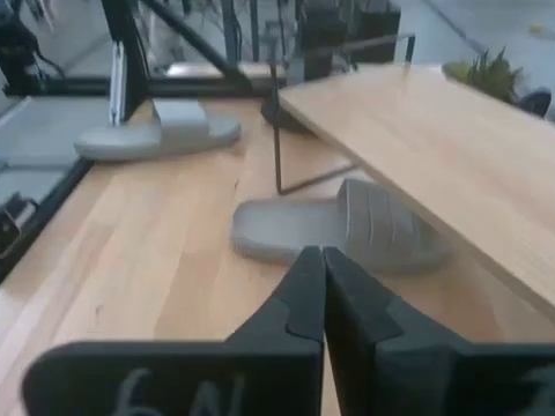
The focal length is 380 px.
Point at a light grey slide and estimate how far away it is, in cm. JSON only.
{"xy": [183, 131], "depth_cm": 57.5}
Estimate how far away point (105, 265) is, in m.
0.429
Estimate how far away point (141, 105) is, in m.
0.747
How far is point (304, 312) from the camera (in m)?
0.068
